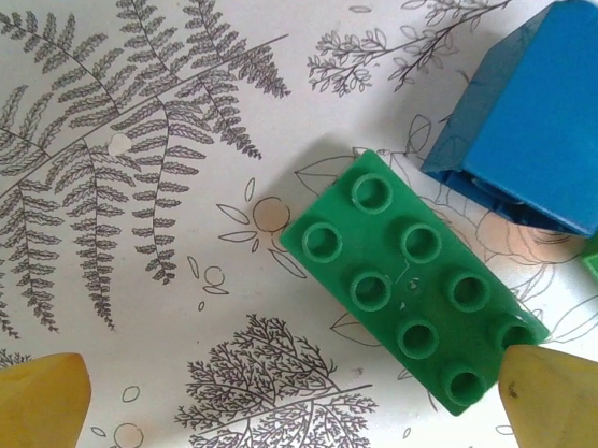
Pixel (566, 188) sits 3 inches from the camera.
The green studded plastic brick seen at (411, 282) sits 4 inches from the camera.
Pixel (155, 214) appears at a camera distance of 5 inches.
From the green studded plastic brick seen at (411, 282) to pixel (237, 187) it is 2 inches.
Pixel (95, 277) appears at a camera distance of 5 inches.
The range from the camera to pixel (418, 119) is 5 inches.
